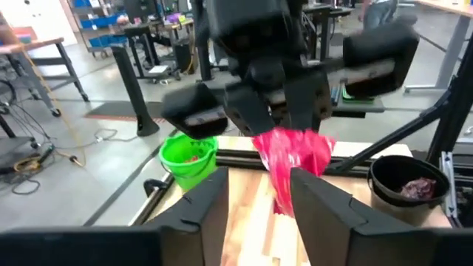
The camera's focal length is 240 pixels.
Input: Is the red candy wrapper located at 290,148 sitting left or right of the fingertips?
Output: right
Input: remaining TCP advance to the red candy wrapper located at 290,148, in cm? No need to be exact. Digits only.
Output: 4
